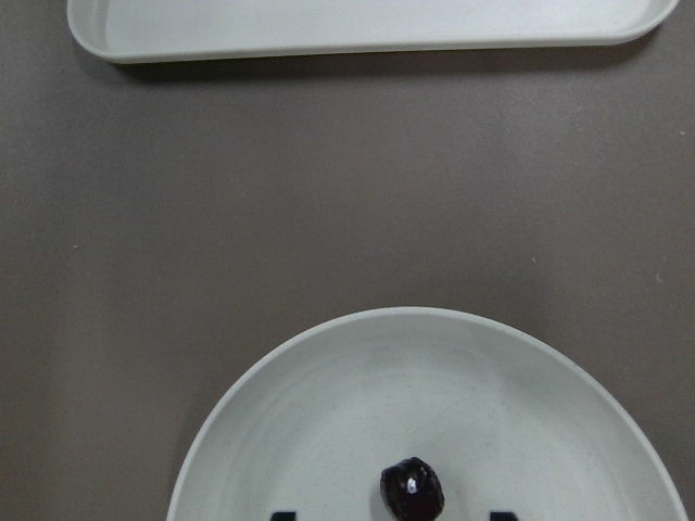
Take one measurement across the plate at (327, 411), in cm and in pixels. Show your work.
True span ~ 16.1 cm
Edge pixels: (210, 414), (628, 414)
Span in the image = 628 - 210 = 418 px
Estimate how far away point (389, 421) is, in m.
0.218
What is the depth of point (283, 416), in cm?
21.7
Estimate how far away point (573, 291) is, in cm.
22.2
